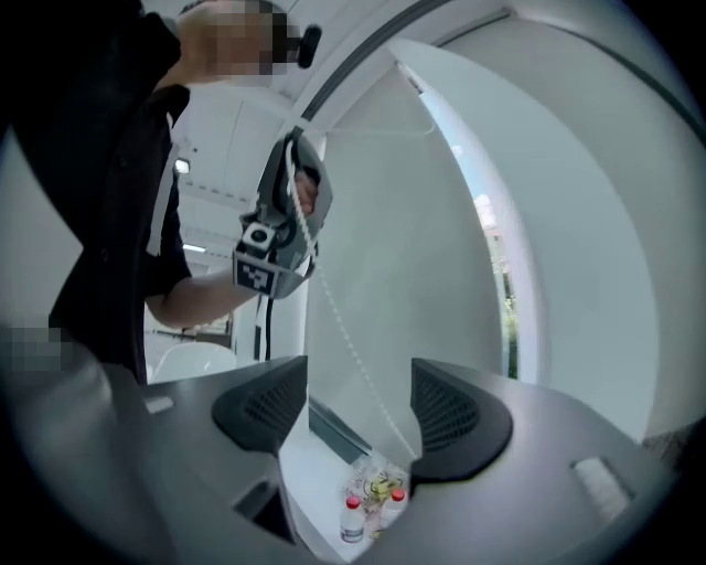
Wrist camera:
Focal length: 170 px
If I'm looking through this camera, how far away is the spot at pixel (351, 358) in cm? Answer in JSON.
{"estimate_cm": 45.4}
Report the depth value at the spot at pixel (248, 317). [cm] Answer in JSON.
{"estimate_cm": 190.0}
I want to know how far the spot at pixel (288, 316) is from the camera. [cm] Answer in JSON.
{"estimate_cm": 70.6}
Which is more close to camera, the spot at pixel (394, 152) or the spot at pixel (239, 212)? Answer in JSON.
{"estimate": "spot at pixel (394, 152)"}
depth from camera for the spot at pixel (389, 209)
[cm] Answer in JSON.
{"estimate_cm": 43.6}
